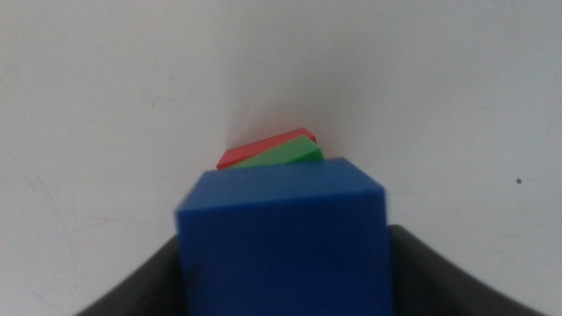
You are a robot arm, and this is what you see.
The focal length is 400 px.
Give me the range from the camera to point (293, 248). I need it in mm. About 100 millimeters from the camera.
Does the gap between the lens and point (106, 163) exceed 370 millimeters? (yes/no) No
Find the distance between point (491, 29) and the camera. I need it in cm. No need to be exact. Close to 25 centimeters.
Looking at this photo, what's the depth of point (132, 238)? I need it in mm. It's 247 millimeters away.
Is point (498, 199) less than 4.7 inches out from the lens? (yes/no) No
